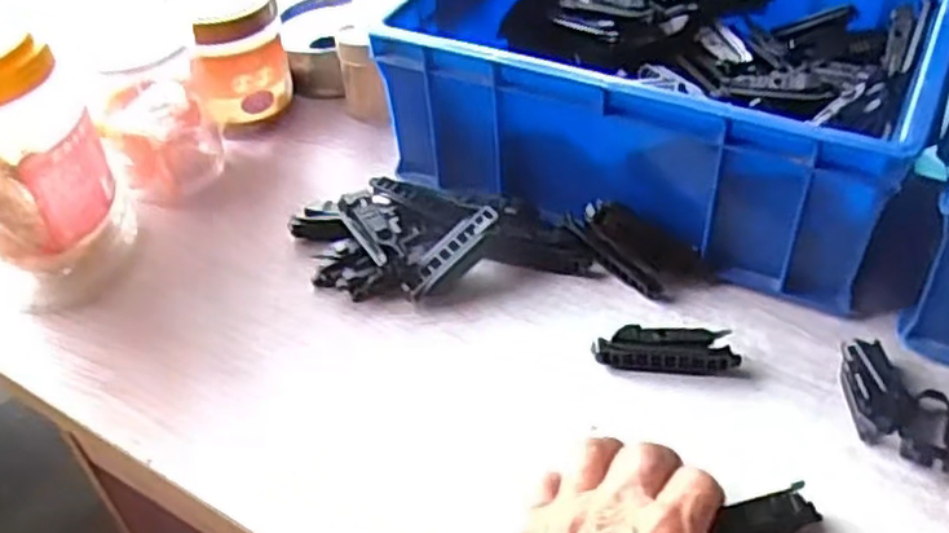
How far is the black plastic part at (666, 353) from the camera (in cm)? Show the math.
Endpoints: (591, 348), (742, 357)
Actual size ≈ 8.8 cm
Apparent size = √((742 - 591)² + (357 - 348)²) = 151 px
Focal length ≈ 870 px
Distance from the camera = focal length × actual size / apparent size = 870 × 8.8 / 151 = 50.7 cm
